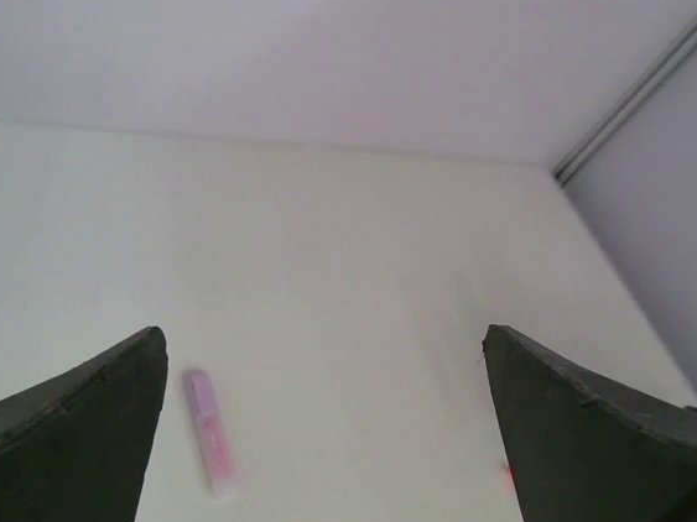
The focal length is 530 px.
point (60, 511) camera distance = 8.7 cm
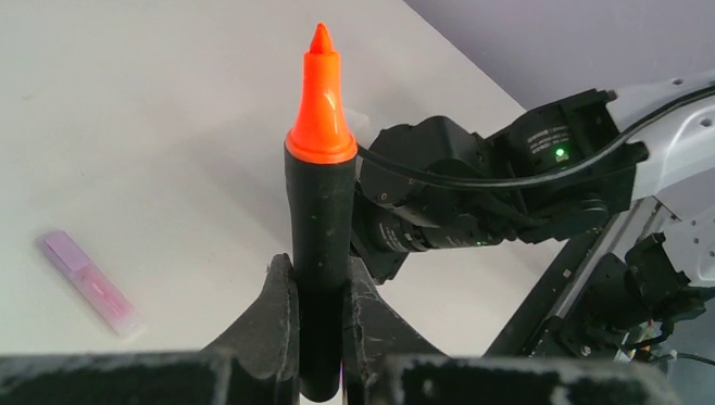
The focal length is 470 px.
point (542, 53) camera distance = 82.0 cm
